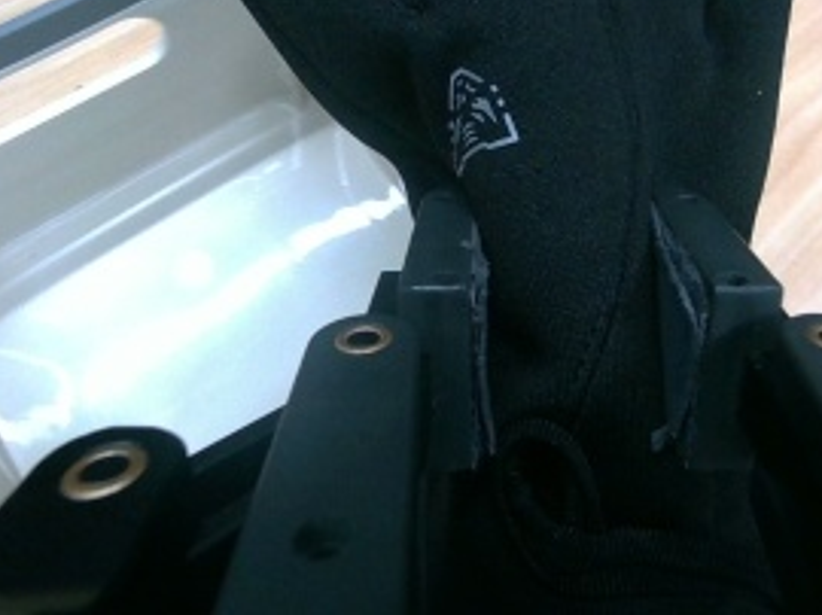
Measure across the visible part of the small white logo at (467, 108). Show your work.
Actual span ≈ 1.2 cm
Edge pixels: (452, 74), (487, 152)
Apparent span = √((487 - 452)² + (152 - 74)²) = 85 px
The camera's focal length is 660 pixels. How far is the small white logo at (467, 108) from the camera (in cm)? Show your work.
Distance = focal length × actual span / apparent span = 660 × 1.2 / 85 = 9.3 cm
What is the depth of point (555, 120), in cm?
9.4
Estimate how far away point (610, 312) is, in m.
0.095
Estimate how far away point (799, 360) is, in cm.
7.1
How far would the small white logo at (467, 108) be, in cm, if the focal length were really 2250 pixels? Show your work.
Distance = focal length × actual span / apparent span = 2250 × 1.2 / 85 = 31.8 cm
